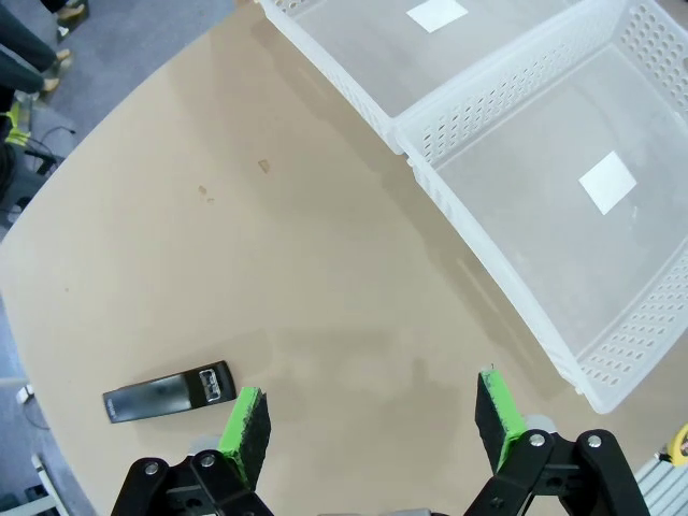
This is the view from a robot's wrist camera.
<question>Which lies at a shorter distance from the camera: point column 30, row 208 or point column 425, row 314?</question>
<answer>Point column 425, row 314</answer>
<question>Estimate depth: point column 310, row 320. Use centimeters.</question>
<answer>Approx. 29.8 centimeters</answer>
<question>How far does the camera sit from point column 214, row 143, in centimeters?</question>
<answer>Approx. 32.5 centimeters</answer>
